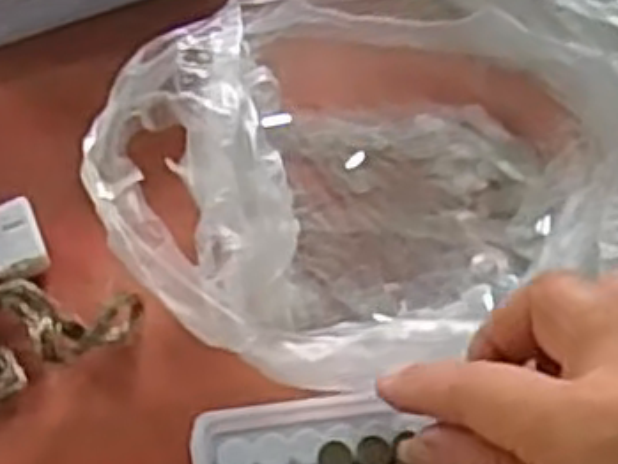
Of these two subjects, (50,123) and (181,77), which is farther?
(50,123)

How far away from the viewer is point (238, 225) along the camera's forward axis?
0.377 m

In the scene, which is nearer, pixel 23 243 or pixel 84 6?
pixel 23 243

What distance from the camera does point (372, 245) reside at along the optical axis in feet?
1.405

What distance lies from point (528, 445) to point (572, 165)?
15.8 centimetres

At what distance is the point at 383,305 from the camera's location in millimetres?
414

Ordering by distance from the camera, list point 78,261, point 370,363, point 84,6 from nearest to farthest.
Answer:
point 370,363 < point 78,261 < point 84,6

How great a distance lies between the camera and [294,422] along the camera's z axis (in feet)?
1.232

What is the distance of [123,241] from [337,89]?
0.127 m

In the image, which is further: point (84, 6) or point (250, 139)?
point (84, 6)

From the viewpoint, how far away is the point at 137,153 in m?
0.409

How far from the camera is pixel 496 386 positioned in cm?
31.6

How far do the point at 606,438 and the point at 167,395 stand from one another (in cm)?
15.5

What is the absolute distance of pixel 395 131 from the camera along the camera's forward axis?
1.489 ft

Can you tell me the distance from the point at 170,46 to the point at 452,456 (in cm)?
16.9

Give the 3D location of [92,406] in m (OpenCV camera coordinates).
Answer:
(-0.073, 0.059, 0.387)

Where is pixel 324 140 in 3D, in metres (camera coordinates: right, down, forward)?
(0.006, -0.035, 0.449)

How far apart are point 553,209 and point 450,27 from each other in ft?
0.263

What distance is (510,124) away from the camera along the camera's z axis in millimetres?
462

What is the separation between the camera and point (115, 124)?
0.401m

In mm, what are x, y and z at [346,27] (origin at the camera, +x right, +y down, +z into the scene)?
(14, -77, 436)

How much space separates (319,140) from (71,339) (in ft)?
0.421

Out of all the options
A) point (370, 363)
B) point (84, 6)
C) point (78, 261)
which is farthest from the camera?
point (84, 6)
